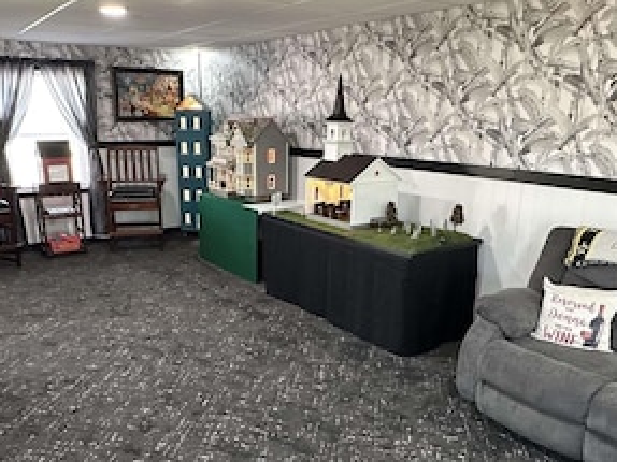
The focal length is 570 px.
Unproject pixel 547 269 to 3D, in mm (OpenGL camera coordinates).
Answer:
(1377, -237, -3317)

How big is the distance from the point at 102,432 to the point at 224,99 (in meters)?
4.97

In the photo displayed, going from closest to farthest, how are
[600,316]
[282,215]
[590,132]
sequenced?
1. [600,316]
2. [590,132]
3. [282,215]

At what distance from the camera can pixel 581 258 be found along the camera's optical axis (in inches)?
126

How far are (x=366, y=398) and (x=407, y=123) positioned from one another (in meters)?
2.34

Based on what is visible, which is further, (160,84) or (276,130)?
(160,84)

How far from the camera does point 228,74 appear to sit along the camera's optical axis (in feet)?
22.6

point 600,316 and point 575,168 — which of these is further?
point 575,168

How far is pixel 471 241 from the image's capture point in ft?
13.2

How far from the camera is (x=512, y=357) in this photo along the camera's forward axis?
277 cm

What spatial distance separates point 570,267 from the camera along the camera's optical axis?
10.5 feet

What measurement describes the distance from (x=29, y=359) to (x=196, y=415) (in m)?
1.37

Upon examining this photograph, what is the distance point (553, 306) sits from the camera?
9.69 ft

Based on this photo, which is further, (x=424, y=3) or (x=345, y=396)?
(x=424, y=3)

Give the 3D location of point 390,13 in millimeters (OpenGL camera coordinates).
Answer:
(605, 1595, -4395)

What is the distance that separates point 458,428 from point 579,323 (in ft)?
2.65

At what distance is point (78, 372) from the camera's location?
11.3ft

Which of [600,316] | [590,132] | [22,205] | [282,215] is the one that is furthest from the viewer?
[22,205]

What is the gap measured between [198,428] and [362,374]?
110 centimetres

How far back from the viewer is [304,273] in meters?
4.54

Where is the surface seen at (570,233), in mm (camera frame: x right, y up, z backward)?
(1527, -26, -3364)

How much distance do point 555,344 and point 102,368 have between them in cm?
264

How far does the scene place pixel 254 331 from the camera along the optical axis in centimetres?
415
